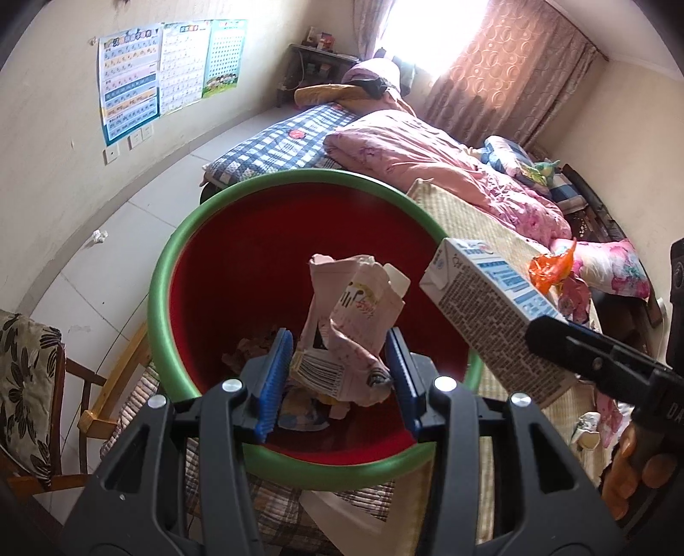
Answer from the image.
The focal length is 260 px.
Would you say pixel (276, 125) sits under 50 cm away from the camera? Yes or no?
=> No
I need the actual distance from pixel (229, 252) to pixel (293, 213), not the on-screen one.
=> 6.9 cm
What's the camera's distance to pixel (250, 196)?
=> 20.3 cm
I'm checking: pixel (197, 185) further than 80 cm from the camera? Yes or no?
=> Yes
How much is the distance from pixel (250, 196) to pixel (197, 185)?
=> 146.3 cm
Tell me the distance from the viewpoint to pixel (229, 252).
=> 21.7 cm
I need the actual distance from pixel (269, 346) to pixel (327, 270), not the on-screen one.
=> 20.7 cm
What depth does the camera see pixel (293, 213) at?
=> 24.1 cm
